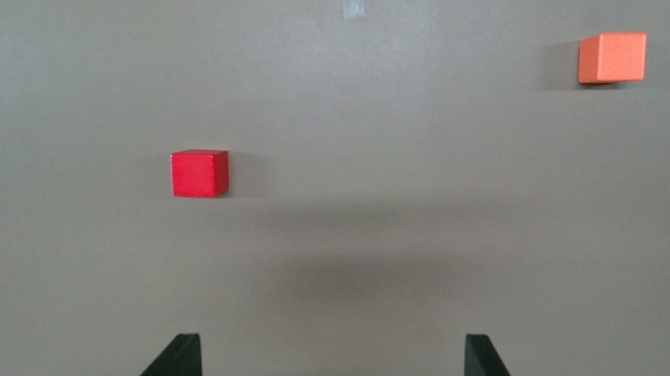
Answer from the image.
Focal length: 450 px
Between the orange cube at (611,55) and the red block at (199,170), the end effector is closest to the red block.
